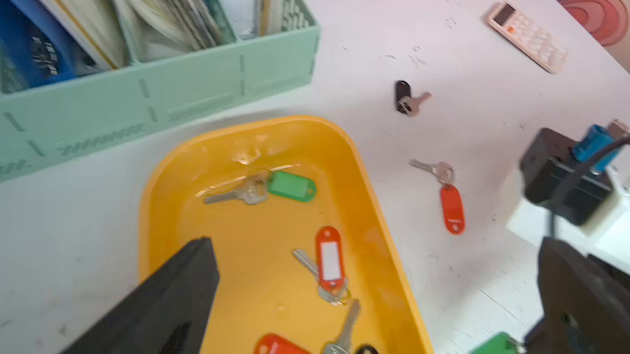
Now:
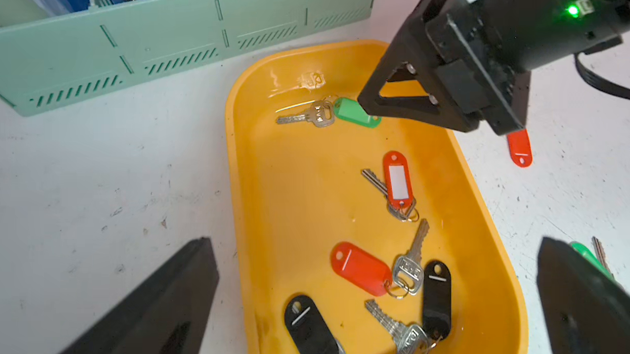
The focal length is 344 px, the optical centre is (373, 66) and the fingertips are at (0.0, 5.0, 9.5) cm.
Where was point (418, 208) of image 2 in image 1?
[349, 288]
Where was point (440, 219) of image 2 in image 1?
[371, 299]
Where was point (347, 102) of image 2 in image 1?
[281, 175]
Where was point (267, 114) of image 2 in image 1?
[194, 195]
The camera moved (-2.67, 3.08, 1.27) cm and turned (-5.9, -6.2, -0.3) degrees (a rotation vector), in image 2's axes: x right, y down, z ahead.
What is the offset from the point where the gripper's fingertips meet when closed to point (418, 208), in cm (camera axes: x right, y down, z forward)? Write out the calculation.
Same point in image 1: (349, 288)
Lens distortion: small
Corrected for the turn = (349, 288) rotated by (5.9, 6.2, 0.3) degrees = (386, 240)
Shift in x = 386 - 418 = -32 px
Pixels from centre = 386 - 373 = 13 px
Depth = (focal length × move right - pixels from centre × move ahead) / shift = (344 × (-2.67) - 13 × 1.27) / (-32) = (-918.48 - 16.51) / (-32) = -934.99 / (-32) = 29.2 cm
Right of the camera ≈ 3.8 cm
Down from the camera ≈ 11.3 cm
From the fingertips = (right, down, depth) - fingertips = (3.8, 11.3, 29.2) - (0.0, 5.0, 9.5) = (3.8, 6.3, 19.7) cm
If I closed now, would that point be between the fingertips? no
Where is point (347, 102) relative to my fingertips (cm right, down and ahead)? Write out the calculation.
Same point in image 1: (281, 175)
Lens distortion: small, but non-square pixels can throw off triangulation
Depth ≈ 33.8 cm
Right of the camera ≈ -2.6 cm
Down from the camera ≈ 3.3 cm
From the fingertips = (right, down, depth) - fingertips = (-2.6, 3.3, 33.8) - (0.0, 5.0, 9.5) = (-2.6, -1.7, 24.3) cm
If I closed now, would that point be between the fingertips? no
